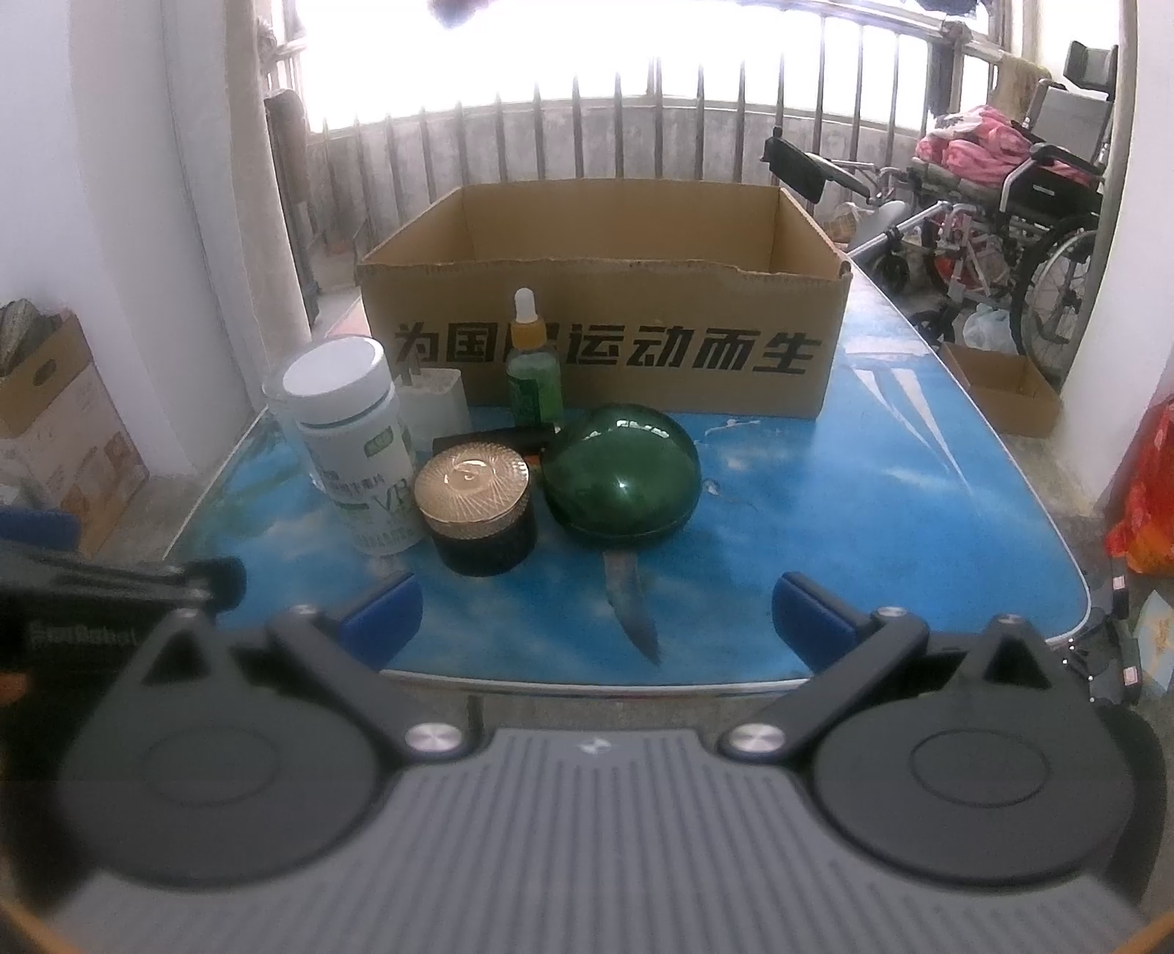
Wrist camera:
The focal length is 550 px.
In a photo editor, should I drag the white pill bottle at (340, 389) right or left to bring it horizontally closer to the dropper bottle at (532, 362)? -> right
In Hebrew reading order, which of the white pill bottle at (340, 389) or the dropper bottle at (532, 362) would be read last? -> the white pill bottle
Suppose a lens blur is added that grows stronger with distance from the camera. Which of the dropper bottle at (532, 362) or the white pill bottle at (340, 389) would be more blurred? -> the dropper bottle
Which wording, farther from or closer to, turns 'the white pill bottle at (340, 389) is ___ the lens than the dropper bottle at (532, 362)' into an incorrect statement? -> farther from
